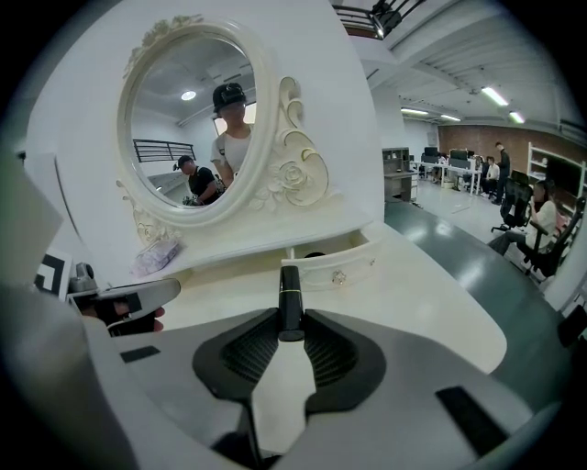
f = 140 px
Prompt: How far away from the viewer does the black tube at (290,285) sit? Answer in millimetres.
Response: 122 mm

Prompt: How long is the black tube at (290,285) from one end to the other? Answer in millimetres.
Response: 68 mm

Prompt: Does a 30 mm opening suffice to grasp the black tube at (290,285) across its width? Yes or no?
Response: yes

